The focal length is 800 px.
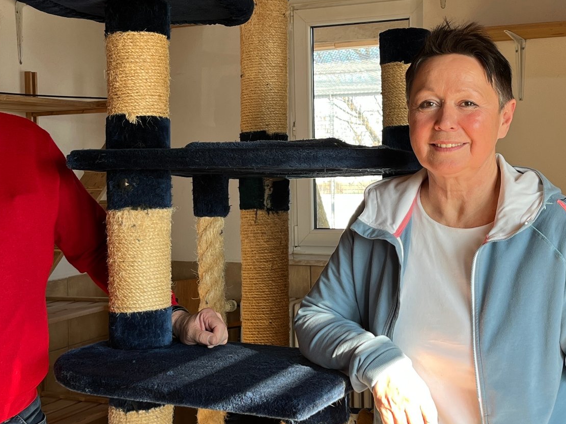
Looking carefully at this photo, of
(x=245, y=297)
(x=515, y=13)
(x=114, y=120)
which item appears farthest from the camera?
(x=515, y=13)

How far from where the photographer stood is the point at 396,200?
4.38 feet

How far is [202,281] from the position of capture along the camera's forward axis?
162 centimetres

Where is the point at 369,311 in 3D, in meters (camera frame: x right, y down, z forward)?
(0.15, 0.17, 1.35)

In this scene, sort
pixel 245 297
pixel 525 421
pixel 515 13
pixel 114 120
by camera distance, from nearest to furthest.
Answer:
1. pixel 525 421
2. pixel 114 120
3. pixel 245 297
4. pixel 515 13

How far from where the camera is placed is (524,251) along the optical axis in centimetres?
121

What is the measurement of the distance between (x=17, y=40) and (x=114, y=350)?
2.08 meters

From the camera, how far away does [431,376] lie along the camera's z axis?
49.8 inches

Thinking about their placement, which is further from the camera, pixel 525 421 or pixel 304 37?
pixel 304 37

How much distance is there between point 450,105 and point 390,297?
0.32 metres

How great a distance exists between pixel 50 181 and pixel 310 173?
0.49 metres

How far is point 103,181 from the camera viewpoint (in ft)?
10.0

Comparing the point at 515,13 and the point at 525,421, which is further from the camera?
the point at 515,13

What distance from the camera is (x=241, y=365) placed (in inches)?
52.2

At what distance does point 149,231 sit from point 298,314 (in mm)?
300

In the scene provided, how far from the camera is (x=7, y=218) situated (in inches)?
52.8

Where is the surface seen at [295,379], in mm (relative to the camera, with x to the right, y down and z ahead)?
(20, 259, 1254)

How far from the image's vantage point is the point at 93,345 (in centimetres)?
150

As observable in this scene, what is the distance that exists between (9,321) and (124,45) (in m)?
0.51

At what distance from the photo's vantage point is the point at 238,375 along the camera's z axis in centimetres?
126

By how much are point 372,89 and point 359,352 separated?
2330mm

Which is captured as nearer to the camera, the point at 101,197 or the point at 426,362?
the point at 426,362

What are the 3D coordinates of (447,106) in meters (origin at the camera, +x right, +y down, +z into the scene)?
(0.26, -0.17, 1.26)
